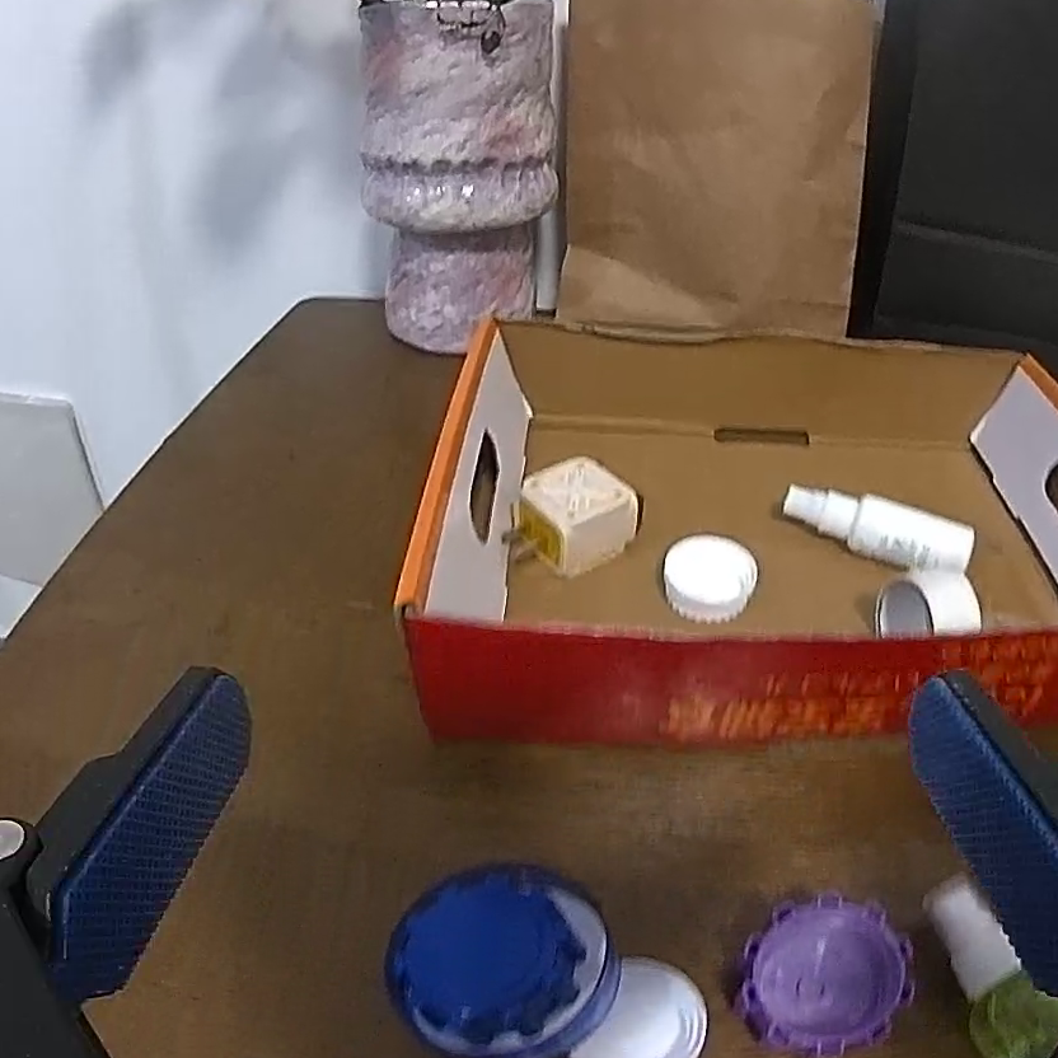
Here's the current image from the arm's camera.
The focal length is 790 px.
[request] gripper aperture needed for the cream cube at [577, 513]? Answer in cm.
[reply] 5.5 cm
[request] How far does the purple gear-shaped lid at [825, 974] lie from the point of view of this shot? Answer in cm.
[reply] 18.6 cm
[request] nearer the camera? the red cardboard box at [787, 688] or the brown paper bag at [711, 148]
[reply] The red cardboard box
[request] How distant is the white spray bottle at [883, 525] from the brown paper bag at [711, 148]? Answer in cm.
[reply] 27.0 cm
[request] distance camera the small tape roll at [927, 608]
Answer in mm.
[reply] 285 mm
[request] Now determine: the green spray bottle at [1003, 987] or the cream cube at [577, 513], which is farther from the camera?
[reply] The cream cube
